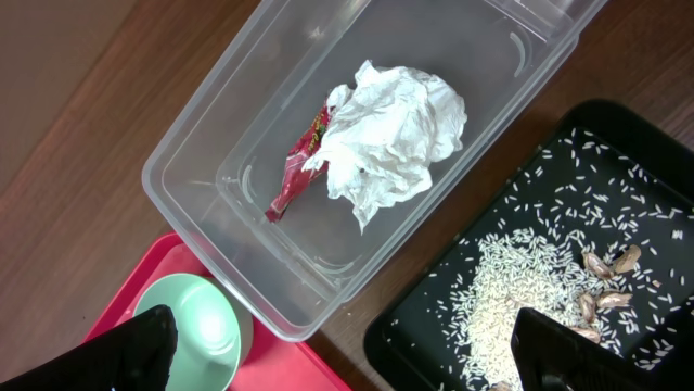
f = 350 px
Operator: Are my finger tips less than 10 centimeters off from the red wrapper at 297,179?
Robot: No.
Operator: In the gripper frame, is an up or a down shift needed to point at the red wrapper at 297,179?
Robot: Down.
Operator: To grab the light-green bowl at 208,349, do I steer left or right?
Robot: Left.
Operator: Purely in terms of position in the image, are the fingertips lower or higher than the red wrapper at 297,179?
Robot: Lower.
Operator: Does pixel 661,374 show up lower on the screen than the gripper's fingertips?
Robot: Yes.
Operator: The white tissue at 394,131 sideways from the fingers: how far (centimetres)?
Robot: Right by 4.0 centimeters.
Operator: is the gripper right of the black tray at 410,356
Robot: No.
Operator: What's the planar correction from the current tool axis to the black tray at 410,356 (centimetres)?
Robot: Right by 5.9 centimeters, then down by 19.0 centimeters.
